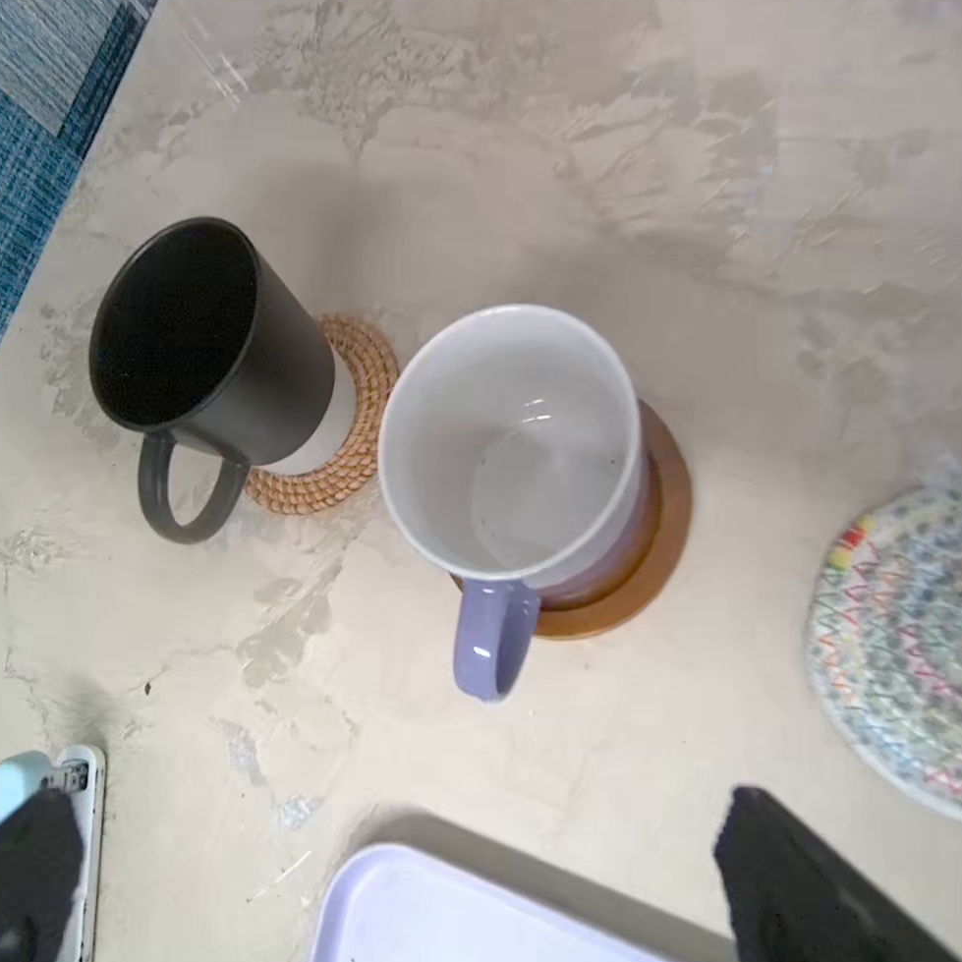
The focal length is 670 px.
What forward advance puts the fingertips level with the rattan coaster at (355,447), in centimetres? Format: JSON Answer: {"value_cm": 24.6}
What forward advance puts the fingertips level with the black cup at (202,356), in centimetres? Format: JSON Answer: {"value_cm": 25.7}
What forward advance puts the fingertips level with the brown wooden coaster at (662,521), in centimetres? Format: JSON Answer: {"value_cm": 16.7}
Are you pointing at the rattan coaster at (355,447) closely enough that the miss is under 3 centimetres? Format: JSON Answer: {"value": false}
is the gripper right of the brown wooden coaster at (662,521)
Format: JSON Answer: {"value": false}
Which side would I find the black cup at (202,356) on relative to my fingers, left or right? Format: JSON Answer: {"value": "left"}
